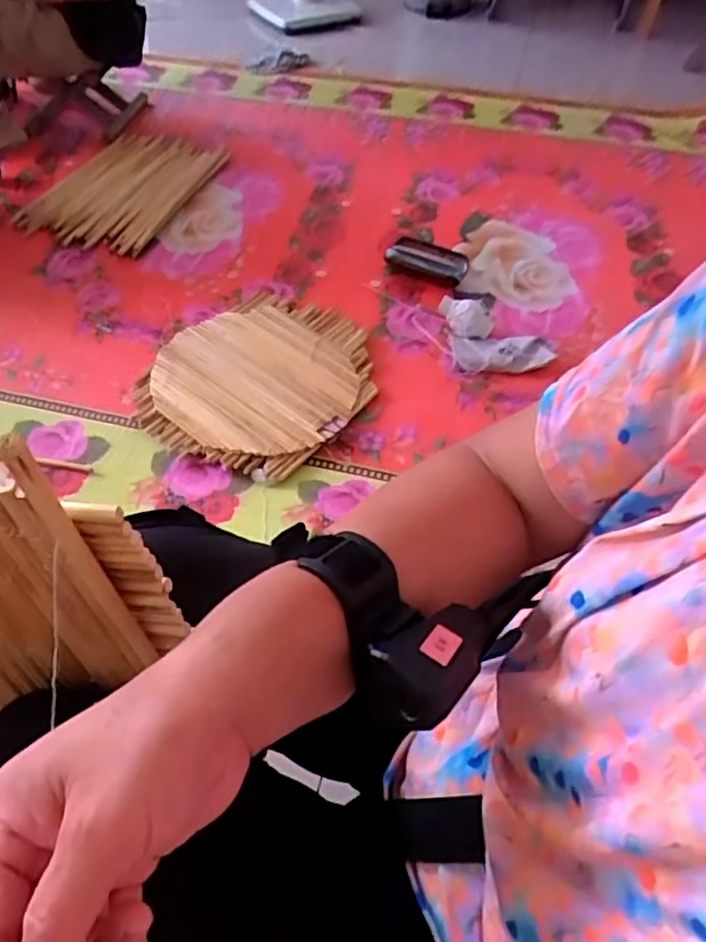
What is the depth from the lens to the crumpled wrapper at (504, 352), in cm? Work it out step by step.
Opposite edges: (449, 350), (555, 350)
Physical span across the line of sight ≈ 18.6 cm
Span in pixels = 555 − 449 = 106 px
Focal length ≈ 660 px
Distance from the camera = focal length × physical span ÷ span in pixels = 660 × 18.6 ÷ 106 = 115.8 cm
